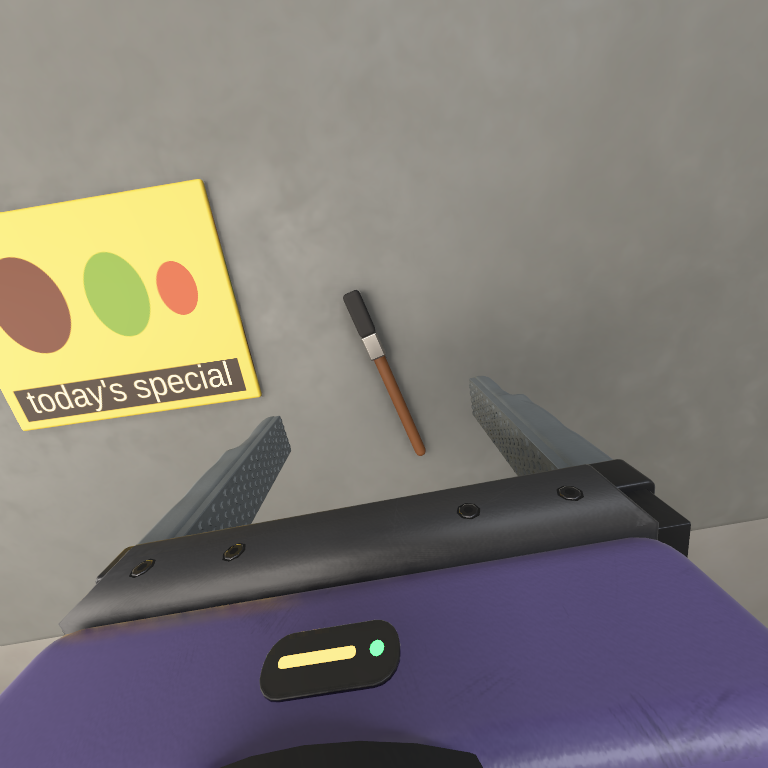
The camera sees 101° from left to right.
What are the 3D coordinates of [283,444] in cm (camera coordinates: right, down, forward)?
(-5.8, 3.5, 18.0)

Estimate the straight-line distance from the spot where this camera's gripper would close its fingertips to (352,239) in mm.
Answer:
183

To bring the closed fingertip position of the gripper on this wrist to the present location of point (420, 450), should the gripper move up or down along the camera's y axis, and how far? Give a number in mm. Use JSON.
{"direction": "down", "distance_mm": 53}

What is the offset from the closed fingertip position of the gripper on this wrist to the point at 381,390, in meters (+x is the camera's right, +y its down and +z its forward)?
(0.001, -0.012, 0.143)

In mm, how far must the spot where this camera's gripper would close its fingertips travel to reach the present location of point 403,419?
143

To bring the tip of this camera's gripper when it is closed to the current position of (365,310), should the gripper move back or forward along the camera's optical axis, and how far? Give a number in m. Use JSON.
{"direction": "forward", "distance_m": 0.102}

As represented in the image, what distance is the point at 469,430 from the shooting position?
1.122 feet

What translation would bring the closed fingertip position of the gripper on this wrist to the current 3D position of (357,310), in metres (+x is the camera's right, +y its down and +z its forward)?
(-0.020, -0.086, 0.101)

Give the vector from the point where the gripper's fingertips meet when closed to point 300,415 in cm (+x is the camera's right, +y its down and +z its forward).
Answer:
(-8.5, 1.5, 15.0)

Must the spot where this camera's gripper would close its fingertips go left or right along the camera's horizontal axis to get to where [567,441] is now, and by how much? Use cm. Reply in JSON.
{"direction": "right", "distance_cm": 6.2}

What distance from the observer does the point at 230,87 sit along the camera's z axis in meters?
0.253

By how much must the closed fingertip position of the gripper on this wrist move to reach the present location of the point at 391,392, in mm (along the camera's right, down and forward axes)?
(12, -10, 131)

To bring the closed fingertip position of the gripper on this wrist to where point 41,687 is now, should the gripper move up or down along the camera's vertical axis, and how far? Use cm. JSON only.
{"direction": "down", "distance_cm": 2.7}

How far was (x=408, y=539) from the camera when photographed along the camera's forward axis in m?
0.061

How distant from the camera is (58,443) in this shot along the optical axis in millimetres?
342

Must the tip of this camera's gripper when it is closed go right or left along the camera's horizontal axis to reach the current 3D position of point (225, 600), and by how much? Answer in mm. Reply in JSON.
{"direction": "left", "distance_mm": 25}

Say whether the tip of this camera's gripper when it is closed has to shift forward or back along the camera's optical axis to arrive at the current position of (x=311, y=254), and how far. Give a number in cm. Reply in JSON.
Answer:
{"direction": "forward", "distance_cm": 10.4}

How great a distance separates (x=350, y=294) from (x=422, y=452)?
7.04 inches
